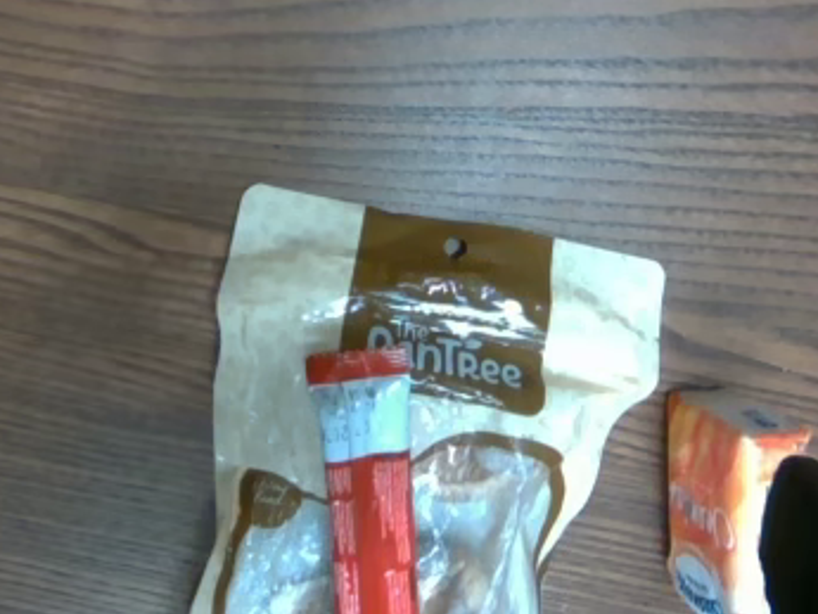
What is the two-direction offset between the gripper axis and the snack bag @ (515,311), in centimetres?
right by 5.8 centimetres and down by 7.0 centimetres
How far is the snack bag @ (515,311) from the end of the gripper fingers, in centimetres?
~18.0 centimetres
